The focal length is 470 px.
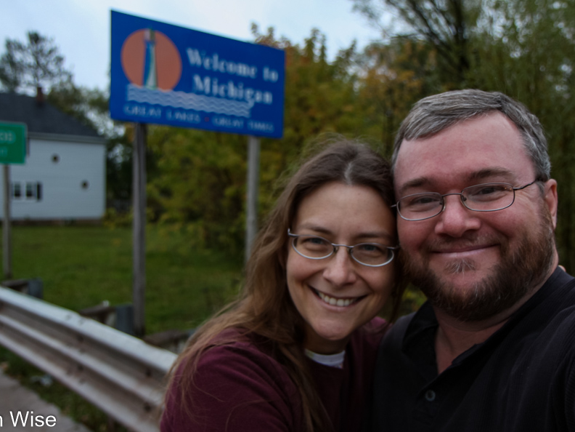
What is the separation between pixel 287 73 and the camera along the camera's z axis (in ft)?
24.0

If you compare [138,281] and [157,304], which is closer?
[138,281]

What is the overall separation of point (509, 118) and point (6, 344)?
5.34 metres

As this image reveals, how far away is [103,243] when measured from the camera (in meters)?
19.8

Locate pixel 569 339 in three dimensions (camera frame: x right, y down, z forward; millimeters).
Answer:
(703, 307, 1189)

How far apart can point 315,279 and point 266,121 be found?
10.3 ft

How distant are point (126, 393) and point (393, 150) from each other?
250cm

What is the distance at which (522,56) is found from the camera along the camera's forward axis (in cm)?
404

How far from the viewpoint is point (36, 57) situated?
55.6 metres

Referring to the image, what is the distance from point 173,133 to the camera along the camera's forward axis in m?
7.68

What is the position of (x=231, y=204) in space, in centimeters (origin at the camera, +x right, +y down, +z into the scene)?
(-98, -21, 826)

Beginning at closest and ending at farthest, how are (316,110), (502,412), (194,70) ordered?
(502,412), (194,70), (316,110)

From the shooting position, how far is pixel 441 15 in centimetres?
734

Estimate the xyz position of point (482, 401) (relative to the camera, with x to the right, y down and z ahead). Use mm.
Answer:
(554, 525, 1353)

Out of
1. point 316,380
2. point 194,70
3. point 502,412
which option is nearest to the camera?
point 502,412

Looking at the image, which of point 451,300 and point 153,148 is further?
point 153,148

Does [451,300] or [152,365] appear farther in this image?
[152,365]

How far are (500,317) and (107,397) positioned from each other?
2914 millimetres

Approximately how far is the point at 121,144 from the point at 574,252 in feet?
164

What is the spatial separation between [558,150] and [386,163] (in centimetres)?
274

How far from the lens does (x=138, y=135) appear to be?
4136mm

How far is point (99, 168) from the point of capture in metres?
35.4

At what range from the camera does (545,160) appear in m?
1.66
